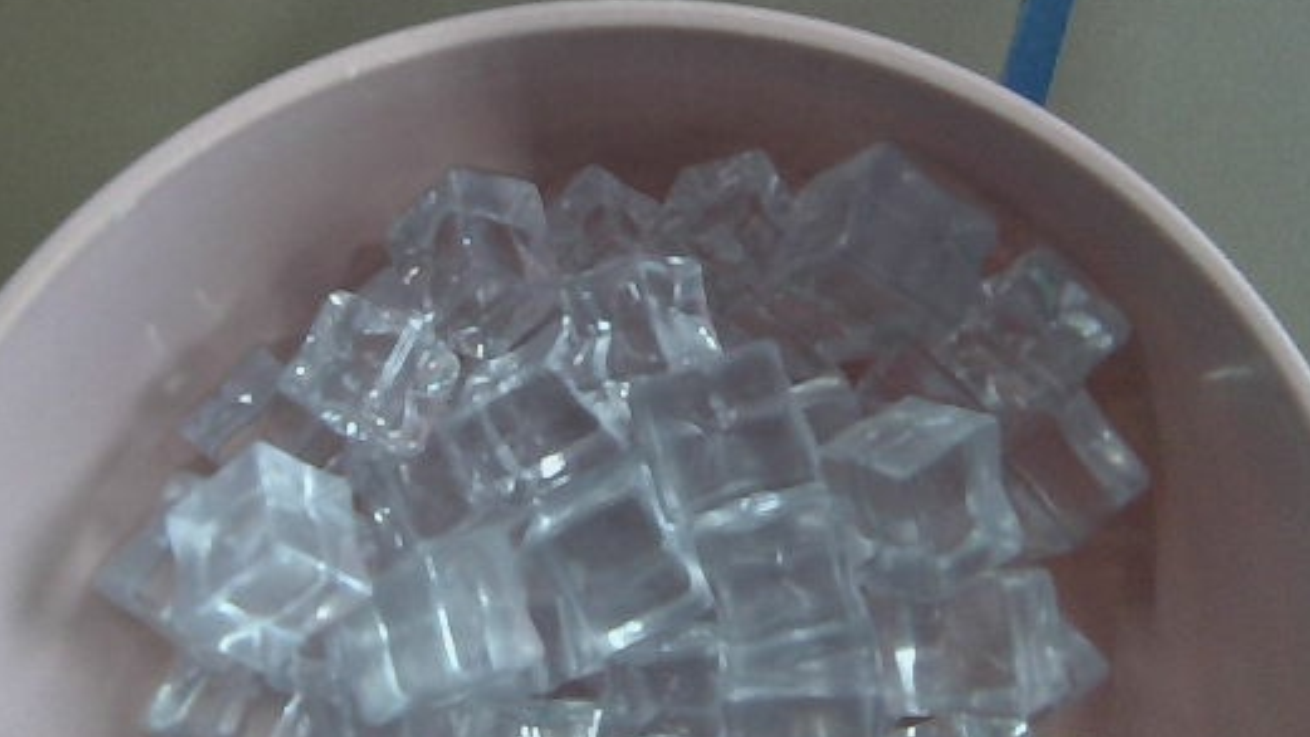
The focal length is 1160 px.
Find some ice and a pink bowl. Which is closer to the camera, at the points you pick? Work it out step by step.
Ice: at (473, 240), depth ≈ 19.0 cm
Pink bowl: at (1238, 599), depth ≈ 16.8 cm
Comparison: 16.8 < 19.0
Closer to the camera: pink bowl
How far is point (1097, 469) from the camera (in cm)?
18.0
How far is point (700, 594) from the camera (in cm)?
18.1
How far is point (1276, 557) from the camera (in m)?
0.160
